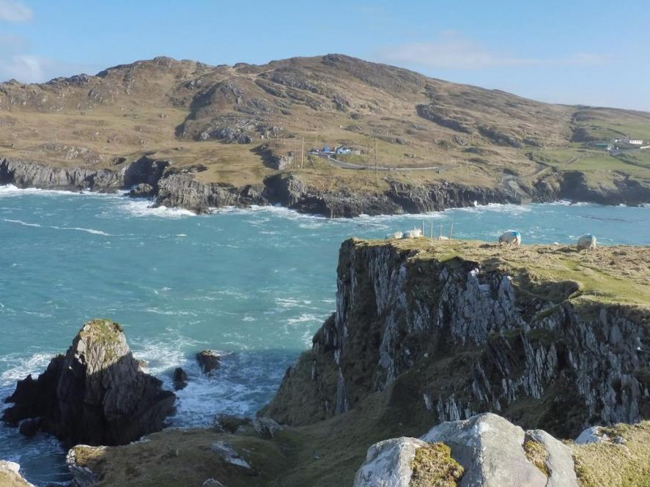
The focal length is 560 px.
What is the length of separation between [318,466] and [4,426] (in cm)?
3285

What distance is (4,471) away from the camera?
70.5 feet

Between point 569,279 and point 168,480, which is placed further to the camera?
point 569,279

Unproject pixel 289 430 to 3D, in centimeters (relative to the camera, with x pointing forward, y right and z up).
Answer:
(3900, -253, -1317)

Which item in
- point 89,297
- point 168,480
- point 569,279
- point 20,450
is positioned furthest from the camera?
point 89,297

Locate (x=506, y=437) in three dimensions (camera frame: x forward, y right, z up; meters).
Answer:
(15.08, 4.86, -5.25)

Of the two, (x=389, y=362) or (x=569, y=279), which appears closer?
(x=569, y=279)

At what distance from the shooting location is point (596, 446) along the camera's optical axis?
16.1 meters

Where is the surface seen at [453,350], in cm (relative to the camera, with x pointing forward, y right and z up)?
(3919, 896, -750)

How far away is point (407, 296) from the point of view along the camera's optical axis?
45.2 metres

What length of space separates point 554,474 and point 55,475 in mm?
38834

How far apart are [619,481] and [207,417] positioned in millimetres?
41205

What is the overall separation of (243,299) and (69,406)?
34262 mm

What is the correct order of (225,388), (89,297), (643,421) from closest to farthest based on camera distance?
1. (643,421)
2. (225,388)
3. (89,297)

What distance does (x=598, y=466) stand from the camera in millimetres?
15017

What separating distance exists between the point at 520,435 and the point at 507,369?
15.4 meters

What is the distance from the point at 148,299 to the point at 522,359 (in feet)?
194

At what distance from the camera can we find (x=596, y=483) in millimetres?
14381

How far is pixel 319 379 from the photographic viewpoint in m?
52.8

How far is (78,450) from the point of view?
31.9 meters

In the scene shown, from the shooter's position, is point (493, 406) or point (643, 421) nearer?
point (643, 421)

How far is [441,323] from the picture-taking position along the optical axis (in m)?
41.1

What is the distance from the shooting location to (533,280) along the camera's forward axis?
116ft
